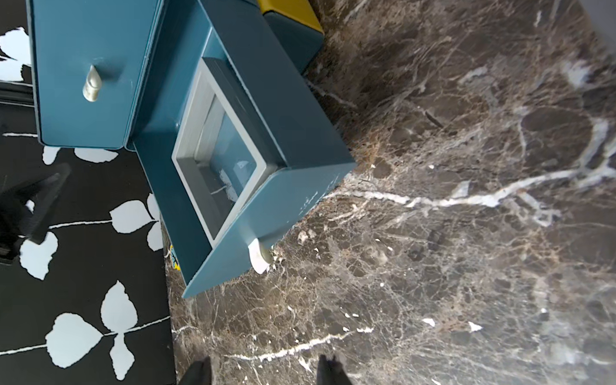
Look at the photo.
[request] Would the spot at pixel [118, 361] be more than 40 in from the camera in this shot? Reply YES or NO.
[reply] NO
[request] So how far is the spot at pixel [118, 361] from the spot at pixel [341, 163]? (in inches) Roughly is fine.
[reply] 28 in
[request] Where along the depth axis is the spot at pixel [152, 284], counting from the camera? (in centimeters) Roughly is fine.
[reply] 66 cm
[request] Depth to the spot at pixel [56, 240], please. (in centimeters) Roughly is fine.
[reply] 55 cm
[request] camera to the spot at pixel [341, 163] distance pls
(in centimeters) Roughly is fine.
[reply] 17 cm
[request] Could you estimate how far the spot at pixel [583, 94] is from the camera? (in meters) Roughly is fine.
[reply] 0.18 m
